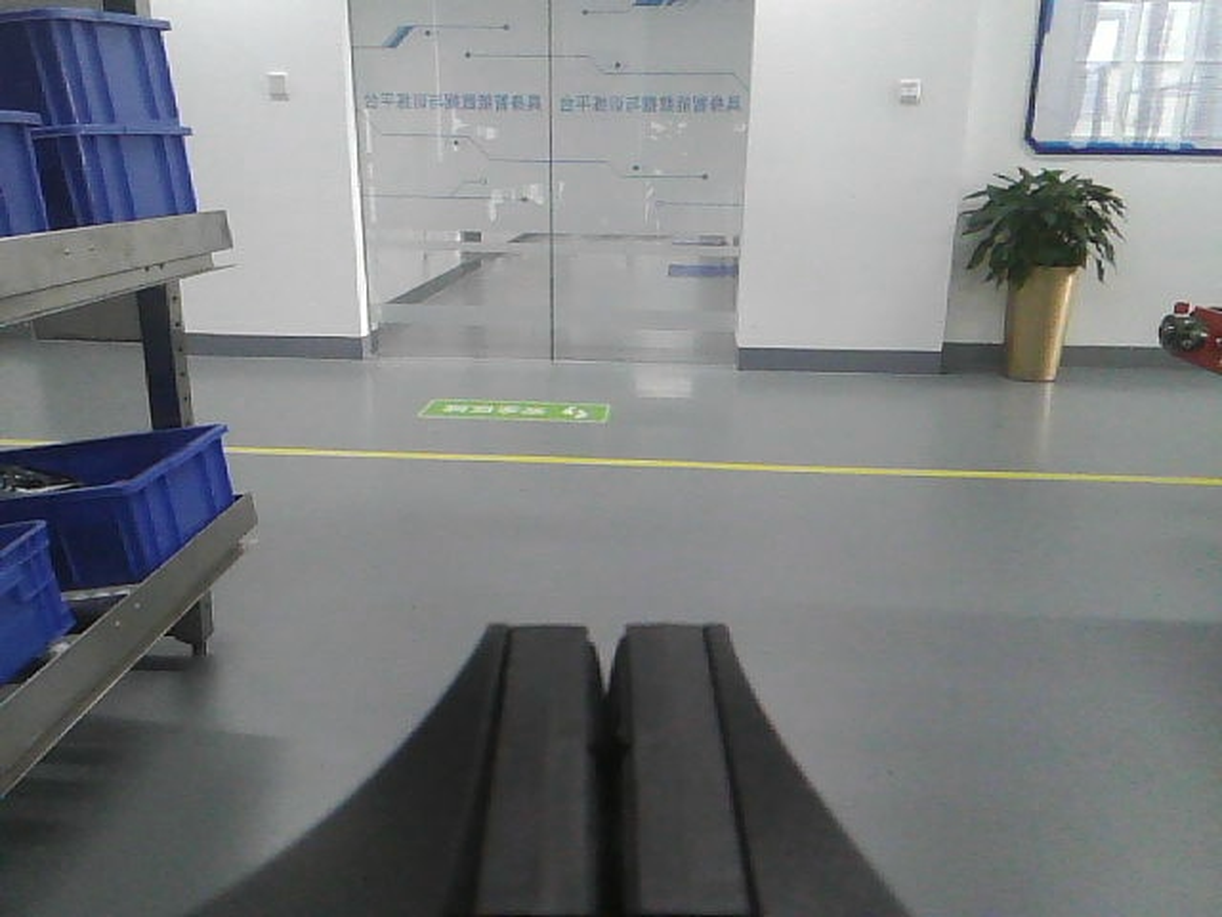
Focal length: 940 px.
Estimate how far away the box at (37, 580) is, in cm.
120.3
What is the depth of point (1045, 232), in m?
3.92
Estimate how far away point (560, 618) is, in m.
2.09
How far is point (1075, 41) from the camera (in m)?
3.99
